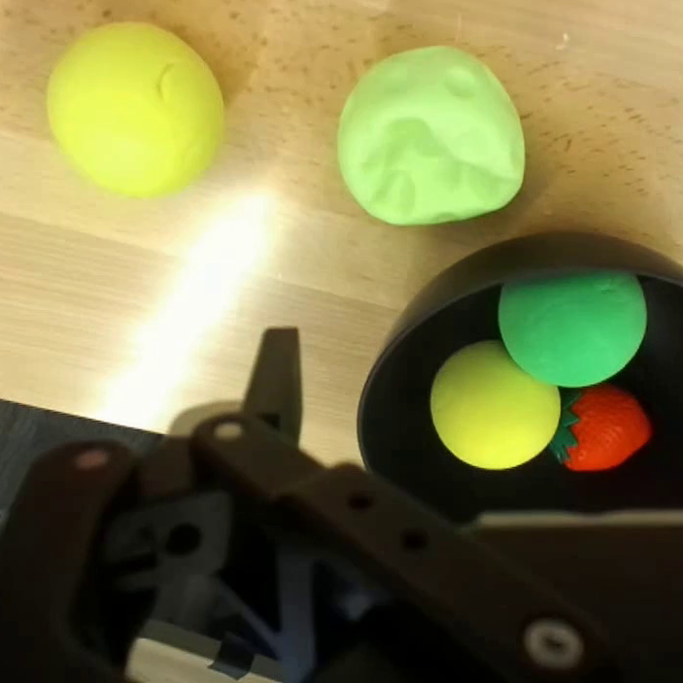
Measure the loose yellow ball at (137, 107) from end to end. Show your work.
Actual size ≈ 5.8 cm
Edge pixels: (81, 173), (190, 46)
Size in pixels = sqrt((190 - 81)^2 + (173 - 46)^2) = 167 px
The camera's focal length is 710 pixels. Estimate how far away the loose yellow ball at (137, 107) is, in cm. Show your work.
Distance = focal length * actual size / size in pixels = 710 * 5.8 / 167 = 24.7 cm
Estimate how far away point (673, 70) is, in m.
0.262
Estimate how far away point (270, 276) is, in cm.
32.9
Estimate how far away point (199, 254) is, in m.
0.326
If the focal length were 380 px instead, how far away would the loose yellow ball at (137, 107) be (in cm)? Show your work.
Distance = focal length * actual size / size in pixels = 380 * 5.8 / 167 = 13.2 cm
